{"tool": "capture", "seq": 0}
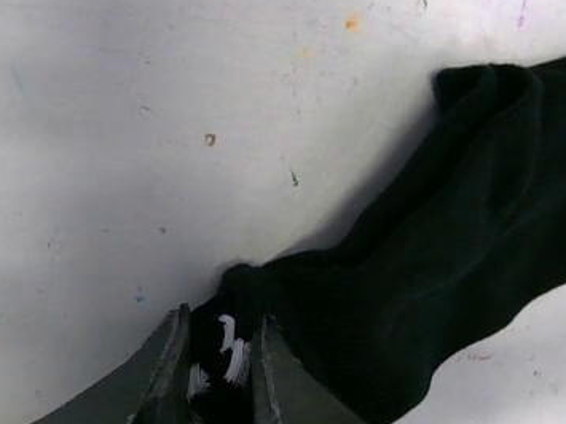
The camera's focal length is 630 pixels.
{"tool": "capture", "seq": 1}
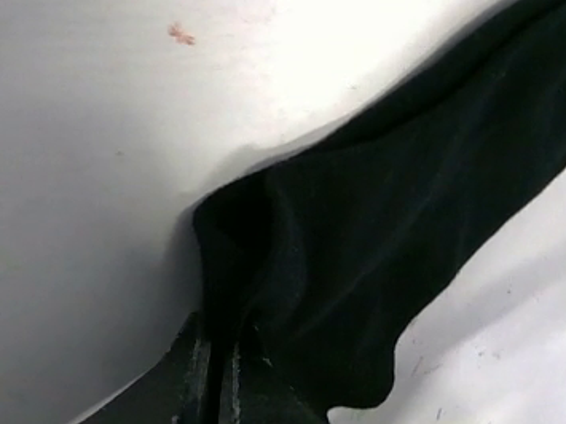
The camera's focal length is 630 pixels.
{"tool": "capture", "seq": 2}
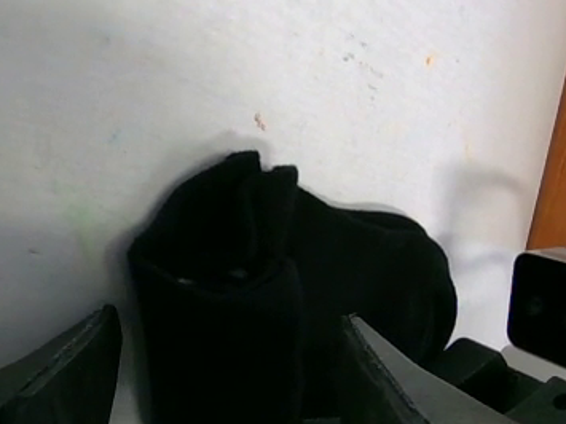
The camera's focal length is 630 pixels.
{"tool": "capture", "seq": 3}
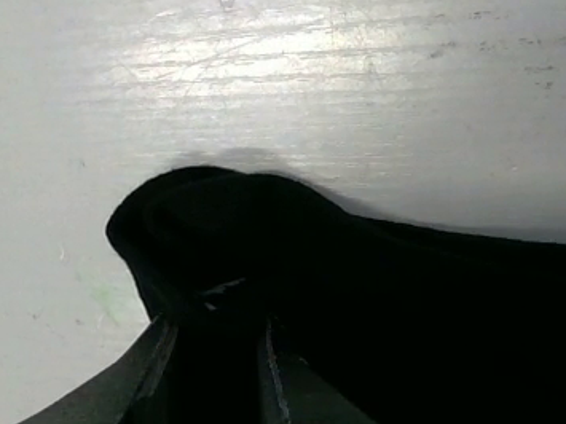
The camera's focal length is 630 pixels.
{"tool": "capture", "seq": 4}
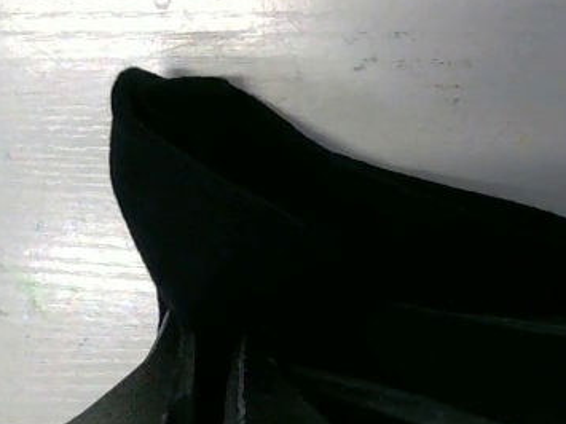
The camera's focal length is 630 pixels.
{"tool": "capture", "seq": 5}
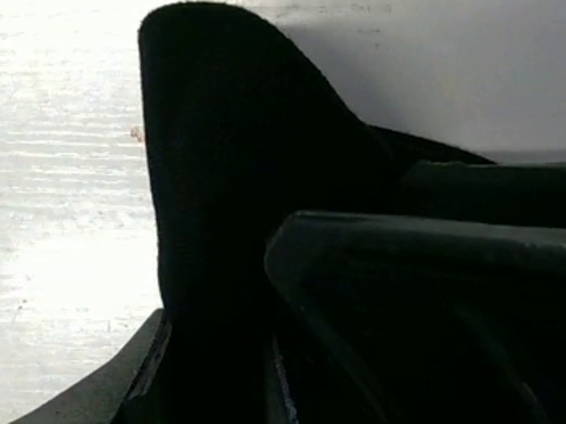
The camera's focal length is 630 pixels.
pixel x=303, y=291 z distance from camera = 9.9 centimetres
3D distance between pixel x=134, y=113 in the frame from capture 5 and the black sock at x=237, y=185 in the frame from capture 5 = 4.7 centimetres
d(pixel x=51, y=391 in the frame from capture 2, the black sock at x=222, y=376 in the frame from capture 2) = 6.1 centimetres
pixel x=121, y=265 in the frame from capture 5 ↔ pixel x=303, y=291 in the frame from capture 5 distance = 8.9 centimetres
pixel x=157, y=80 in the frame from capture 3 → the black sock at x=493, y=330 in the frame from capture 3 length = 10.2 centimetres
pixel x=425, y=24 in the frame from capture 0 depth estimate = 16.1 centimetres
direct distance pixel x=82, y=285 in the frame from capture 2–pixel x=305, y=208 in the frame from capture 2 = 8.3 centimetres
